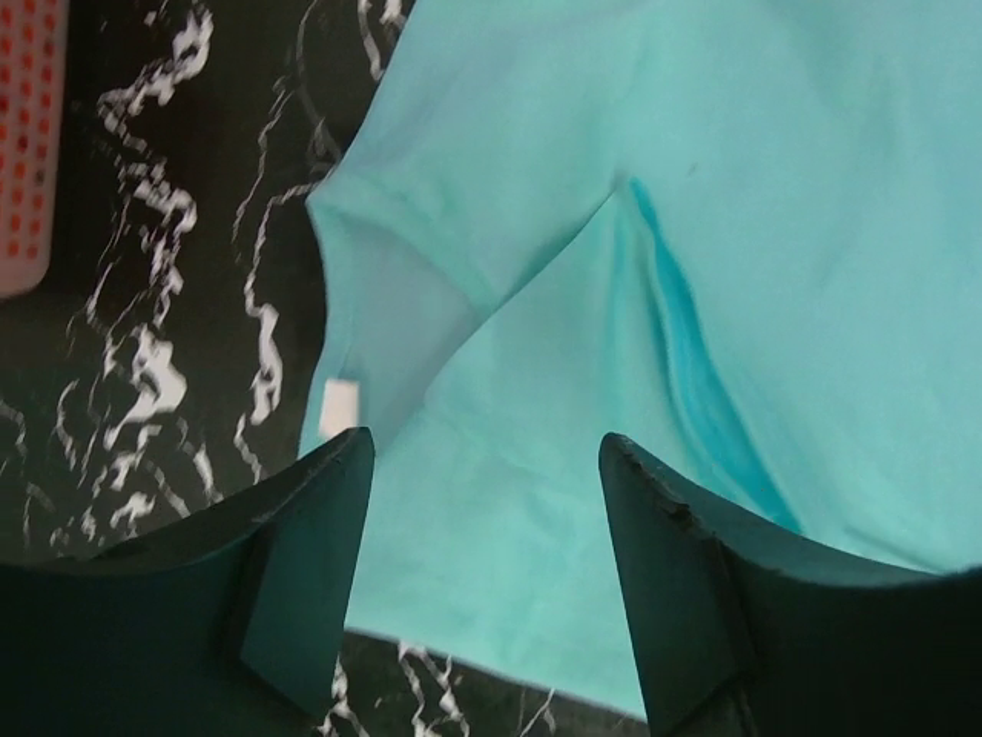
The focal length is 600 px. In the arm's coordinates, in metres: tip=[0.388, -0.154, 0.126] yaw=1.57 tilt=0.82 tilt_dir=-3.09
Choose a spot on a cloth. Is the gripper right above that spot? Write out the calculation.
Cloth: pixel (672, 223)
Spot straight below the gripper: (502, 406)
Offset right in the image ≈ 0.072 m
Offset up in the image ≈ 0.079 m
Image right, in the arm's axes = (cos(yaw), sin(yaw)) = (cos(1.57), sin(1.57)) = (0.001, 1.000)
Image up, in the arm's axes = (-sin(yaw), cos(yaw)) = (-1.000, 0.001)
Move = offset right × image right + offset up × image up = 0.072 × (0.001, 1.000) + 0.079 × (-1.000, 0.001) = (-0.079, 0.072) m
Target = tip + move = (0.388, -0.154) + (-0.079, 0.072) = (0.309, -0.082) m
Length of the move = √((-0.079)² + 0.072²) = 0.107 m
Lined up (within 0.02 m)? 0.107 ≥ 0.02, so no
